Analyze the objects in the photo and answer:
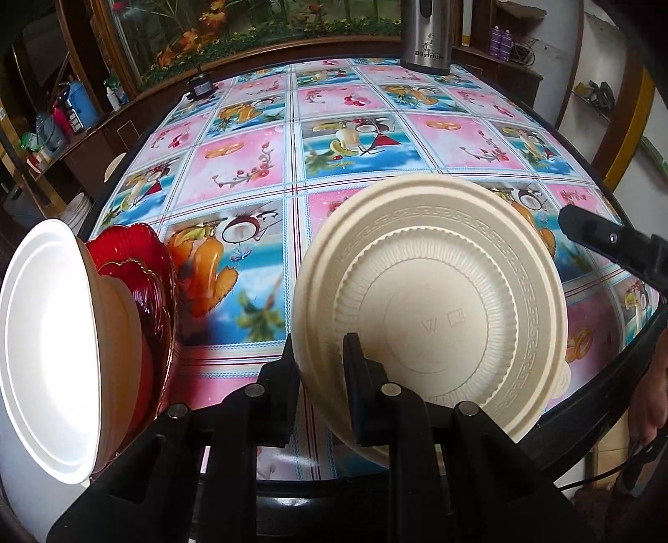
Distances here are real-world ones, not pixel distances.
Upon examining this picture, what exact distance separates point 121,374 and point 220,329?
0.08 meters

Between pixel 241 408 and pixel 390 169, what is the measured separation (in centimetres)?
23.4

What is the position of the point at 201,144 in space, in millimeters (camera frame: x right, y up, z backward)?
(-172, 185, -307)

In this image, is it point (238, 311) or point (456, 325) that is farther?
point (238, 311)

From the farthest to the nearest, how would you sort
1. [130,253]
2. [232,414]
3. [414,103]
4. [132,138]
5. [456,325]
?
[132,138]
[414,103]
[130,253]
[456,325]
[232,414]

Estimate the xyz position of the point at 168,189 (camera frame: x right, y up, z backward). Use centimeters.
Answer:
(-18.5, 10.2, -26.1)

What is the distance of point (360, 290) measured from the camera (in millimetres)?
143

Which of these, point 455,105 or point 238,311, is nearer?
point 238,311

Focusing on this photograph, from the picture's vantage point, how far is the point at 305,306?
0.362 feet

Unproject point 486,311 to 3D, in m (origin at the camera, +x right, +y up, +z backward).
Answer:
(0.101, -0.023, -0.133)

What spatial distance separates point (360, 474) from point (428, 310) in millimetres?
103

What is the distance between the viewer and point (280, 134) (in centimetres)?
28.6

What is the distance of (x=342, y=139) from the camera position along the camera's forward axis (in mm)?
266

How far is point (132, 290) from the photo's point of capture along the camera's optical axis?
164 mm

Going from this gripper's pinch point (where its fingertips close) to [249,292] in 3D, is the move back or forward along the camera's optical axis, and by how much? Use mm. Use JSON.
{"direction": "forward", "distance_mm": 45}

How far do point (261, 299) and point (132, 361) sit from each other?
95mm

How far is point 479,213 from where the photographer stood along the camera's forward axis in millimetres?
123

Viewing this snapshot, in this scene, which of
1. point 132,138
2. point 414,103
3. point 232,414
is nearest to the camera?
point 232,414

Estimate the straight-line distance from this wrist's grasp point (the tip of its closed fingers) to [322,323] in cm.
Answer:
1.7

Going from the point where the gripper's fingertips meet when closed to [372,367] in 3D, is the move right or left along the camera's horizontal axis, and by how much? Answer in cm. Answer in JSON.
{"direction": "right", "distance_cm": 1.9}

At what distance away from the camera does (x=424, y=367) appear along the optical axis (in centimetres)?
13.0

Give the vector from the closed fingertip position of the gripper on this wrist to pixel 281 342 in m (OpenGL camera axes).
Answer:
(-0.024, -0.008, -0.024)

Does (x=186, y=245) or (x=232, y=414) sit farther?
(x=186, y=245)

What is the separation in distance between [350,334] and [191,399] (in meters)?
0.11

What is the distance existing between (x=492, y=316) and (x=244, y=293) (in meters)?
0.17

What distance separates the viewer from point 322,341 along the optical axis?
0.11 m

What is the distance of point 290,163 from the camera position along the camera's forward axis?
24.9 centimetres
